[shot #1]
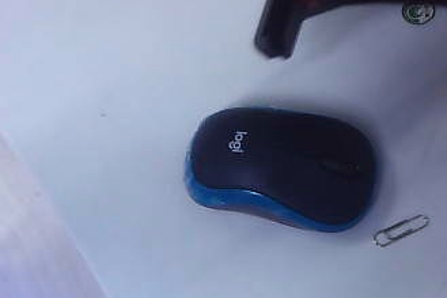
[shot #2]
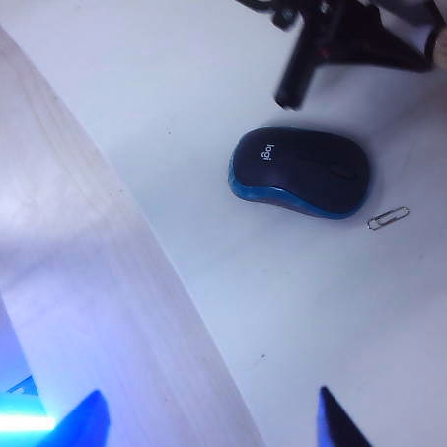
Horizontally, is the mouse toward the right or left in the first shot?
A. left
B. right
B.
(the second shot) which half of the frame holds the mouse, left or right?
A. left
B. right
B.
